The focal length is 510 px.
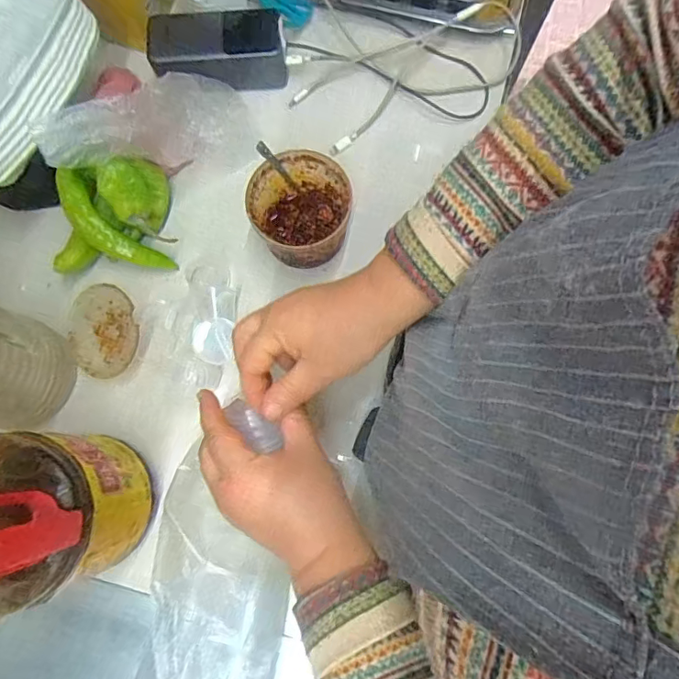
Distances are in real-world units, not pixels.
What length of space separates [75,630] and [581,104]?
0.535 m

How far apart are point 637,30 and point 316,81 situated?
35.4 cm

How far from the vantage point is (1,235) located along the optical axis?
1.714 feet

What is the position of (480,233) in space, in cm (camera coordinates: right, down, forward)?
(7.9, -5.9, 28.6)

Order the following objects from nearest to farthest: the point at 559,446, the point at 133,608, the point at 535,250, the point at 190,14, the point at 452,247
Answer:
the point at 559,446 < the point at 535,250 < the point at 452,247 < the point at 133,608 < the point at 190,14

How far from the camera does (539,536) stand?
172 millimetres

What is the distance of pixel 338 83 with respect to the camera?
20.70 inches

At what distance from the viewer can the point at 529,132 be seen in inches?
10.48

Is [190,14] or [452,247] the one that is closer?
[452,247]

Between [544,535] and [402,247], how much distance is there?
0.593 ft

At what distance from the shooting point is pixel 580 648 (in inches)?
5.78

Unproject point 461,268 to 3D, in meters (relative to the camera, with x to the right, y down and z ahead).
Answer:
(0.069, -0.041, 0.293)

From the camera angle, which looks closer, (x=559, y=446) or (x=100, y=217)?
(x=559, y=446)

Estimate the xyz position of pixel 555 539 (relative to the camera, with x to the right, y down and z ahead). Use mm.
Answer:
(70, 65, 167)

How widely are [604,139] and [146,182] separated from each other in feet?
1.232

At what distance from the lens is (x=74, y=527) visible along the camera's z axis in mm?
314

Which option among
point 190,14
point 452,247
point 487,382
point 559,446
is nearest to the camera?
point 559,446

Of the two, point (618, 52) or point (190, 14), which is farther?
point (190, 14)

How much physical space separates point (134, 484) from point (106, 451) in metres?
0.034

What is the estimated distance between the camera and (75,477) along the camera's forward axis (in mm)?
331

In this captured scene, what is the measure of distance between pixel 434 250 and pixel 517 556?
17.1cm

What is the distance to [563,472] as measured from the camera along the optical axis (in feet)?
0.547

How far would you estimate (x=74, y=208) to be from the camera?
17.46 inches
